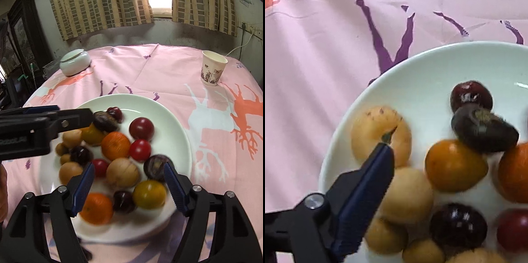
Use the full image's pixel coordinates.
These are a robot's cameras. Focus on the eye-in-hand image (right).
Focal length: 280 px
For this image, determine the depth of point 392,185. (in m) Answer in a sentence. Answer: The estimated depth of point 392,185 from the camera is 0.17m.
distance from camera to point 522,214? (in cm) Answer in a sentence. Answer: Point 522,214 appears at a camera distance of 16cm.
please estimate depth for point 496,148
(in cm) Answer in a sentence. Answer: In camera coordinates, point 496,148 has a depth of 17cm.
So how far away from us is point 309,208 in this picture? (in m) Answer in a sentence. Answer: From the viewpoint of this photo, point 309,208 is 0.08m away.
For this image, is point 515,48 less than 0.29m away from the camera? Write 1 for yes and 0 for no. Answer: 1
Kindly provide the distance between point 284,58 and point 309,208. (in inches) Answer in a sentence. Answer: In the real scene, point 284,58 and point 309,208 are separated by 9in, point to point.
